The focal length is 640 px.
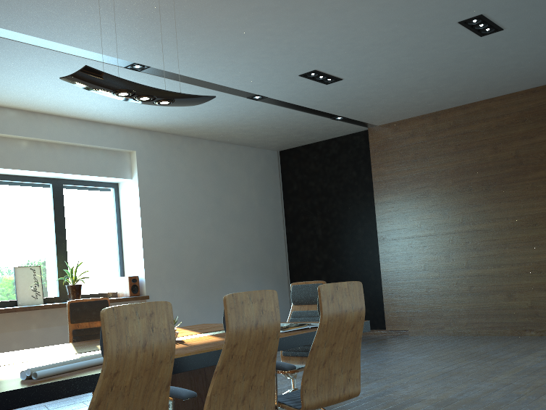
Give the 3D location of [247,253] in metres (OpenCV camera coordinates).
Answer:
(-0.48, 0.91, 11.92)

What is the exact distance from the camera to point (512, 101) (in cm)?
1019

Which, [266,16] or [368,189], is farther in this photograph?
[368,189]

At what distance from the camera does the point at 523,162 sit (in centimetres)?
1003

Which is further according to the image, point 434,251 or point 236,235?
point 236,235

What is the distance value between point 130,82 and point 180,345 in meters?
1.77

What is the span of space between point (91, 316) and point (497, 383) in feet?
12.8

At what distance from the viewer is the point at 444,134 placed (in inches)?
426

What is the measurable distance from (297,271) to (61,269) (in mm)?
4956

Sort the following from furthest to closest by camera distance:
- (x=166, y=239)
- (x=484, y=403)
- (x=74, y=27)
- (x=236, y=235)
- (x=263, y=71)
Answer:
(x=236, y=235) → (x=166, y=239) → (x=263, y=71) → (x=74, y=27) → (x=484, y=403)

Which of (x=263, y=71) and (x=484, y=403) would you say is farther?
(x=263, y=71)

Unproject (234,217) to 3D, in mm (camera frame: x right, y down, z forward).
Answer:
(-702, 235, 11789)

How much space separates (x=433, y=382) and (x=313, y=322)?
2.06 meters

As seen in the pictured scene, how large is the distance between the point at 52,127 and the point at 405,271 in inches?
245

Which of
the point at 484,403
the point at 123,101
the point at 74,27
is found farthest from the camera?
the point at 123,101

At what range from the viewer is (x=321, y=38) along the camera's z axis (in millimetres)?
7095

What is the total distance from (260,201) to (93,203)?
3.55 m

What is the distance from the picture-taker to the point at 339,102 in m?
9.79

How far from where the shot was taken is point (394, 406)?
5460mm

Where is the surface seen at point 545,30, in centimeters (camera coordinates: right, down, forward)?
(306, -195, 756)

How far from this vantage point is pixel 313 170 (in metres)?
12.5

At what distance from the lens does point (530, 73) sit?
9.22 meters

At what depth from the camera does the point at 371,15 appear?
261 inches
